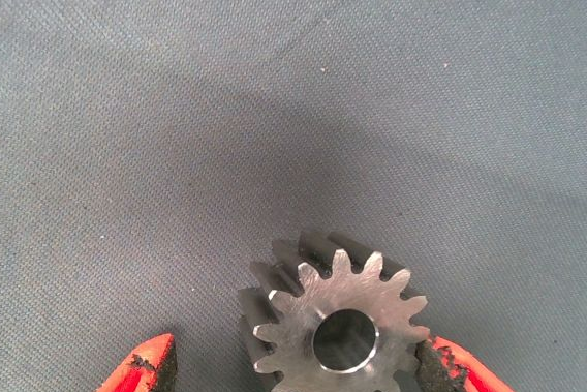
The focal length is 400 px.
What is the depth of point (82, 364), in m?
0.11
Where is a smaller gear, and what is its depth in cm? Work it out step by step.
Location: (338, 333)
Endpoints: (245, 288), (410, 371)
Size in pixels = √((410 − 245)² + (371 − 288)²) = 185 px
Real size ≈ 4.2 cm
Distance from the camera = focal length × real size ÷ size in pixels = 400 × 4.2 ÷ 185 = 9.1 cm
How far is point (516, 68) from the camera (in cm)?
11.4
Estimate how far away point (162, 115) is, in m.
0.10
